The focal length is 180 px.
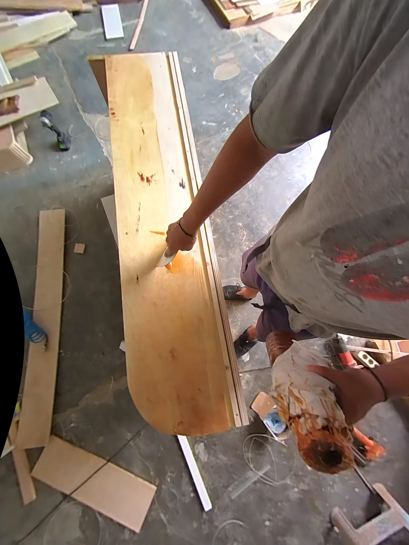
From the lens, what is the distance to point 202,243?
61.2cm

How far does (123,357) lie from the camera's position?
3.886ft

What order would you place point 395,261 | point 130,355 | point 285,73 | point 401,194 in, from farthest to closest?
point 130,355, point 285,73, point 395,261, point 401,194

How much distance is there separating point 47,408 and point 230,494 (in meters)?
1.204

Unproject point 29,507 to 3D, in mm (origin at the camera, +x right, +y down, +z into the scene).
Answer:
(-986, 1327, 1010)

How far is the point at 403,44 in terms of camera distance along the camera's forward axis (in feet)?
0.425

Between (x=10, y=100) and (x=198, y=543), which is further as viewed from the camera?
(x=10, y=100)

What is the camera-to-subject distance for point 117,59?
771mm

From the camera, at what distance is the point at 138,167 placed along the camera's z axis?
0.678m

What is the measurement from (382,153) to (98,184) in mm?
1752

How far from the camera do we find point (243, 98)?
1658 millimetres

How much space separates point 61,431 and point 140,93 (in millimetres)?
1870

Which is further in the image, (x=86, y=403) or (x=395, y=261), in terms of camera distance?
(x=86, y=403)

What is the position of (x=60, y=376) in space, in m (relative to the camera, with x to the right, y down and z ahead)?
(-0.925, 0.669, 1.153)

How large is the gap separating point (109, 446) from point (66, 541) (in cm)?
49.9

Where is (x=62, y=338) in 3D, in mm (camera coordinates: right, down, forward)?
(-957, 442, 1205)

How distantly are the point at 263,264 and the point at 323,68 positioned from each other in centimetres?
34.1

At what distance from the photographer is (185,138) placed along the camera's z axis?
727 mm

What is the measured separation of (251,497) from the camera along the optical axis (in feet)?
3.398

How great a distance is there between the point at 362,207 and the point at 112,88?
1096mm

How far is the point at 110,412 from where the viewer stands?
1119mm

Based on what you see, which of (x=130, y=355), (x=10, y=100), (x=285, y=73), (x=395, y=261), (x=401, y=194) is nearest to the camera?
(x=401, y=194)

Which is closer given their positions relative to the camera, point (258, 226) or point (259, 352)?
point (259, 352)
